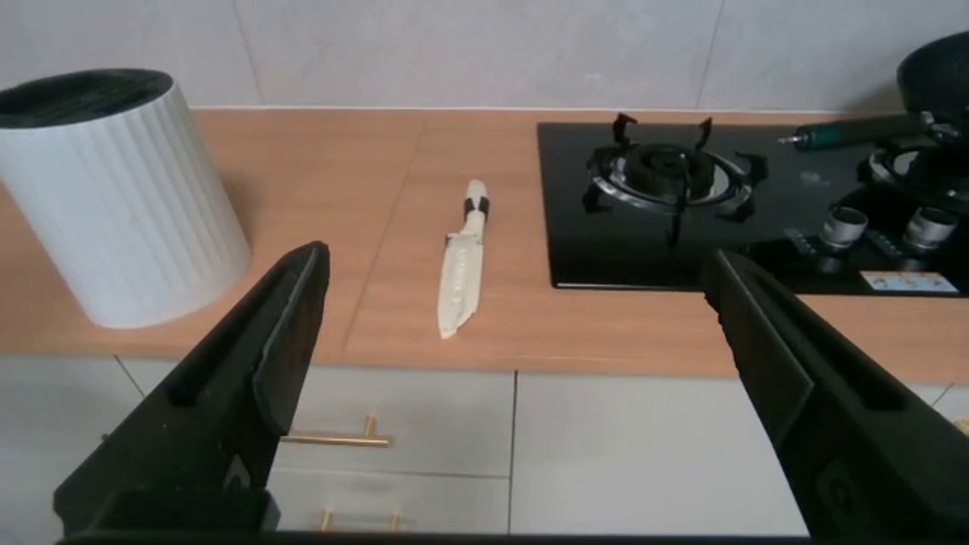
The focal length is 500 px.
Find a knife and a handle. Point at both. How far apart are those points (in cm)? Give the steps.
Knife: pixel (459, 295), depth ≈ 45.3 cm
Handle: pixel (344, 439), depth ≈ 49.5 cm
Difference in the image plane ≈ 18.7 cm
Depth difference = 49.5 - 45.3 = 4.2 cm
Distance = sqrt(difference in the image plane^2 + depth difference^2) = sqrt(18.7^2 + 4.2^2) = 19.2 cm
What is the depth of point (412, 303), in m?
0.45
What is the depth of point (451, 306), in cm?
44.3
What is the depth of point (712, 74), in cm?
79.3
